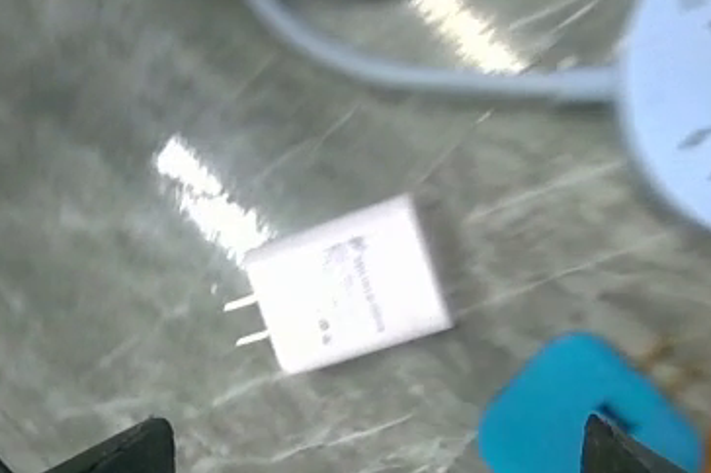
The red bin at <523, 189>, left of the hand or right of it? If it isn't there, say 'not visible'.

not visible

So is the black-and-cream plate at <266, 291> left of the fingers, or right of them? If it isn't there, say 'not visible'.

not visible

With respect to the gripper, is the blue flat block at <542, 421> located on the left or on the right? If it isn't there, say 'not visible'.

right

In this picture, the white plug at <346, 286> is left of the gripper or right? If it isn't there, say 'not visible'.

left

